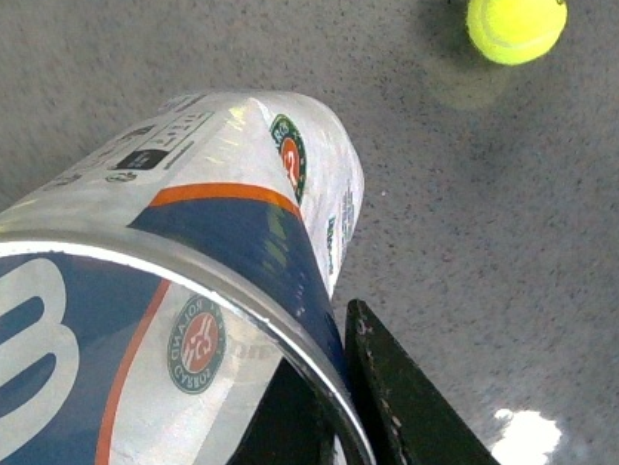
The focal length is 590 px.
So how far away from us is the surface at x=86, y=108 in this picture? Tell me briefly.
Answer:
Somewhere near 34.9 cm.
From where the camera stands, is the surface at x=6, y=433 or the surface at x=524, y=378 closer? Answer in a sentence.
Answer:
That's the surface at x=6, y=433.
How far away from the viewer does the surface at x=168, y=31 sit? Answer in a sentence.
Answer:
I'd estimate 38.2 cm.
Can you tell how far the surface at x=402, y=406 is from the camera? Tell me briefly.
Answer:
Estimated at 7.4 cm.
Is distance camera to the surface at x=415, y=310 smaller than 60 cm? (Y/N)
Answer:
Y
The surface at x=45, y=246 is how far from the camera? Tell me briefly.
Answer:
Somewhere near 6.9 cm.
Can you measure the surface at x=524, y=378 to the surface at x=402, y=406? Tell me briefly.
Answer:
About 33.1 cm apart.
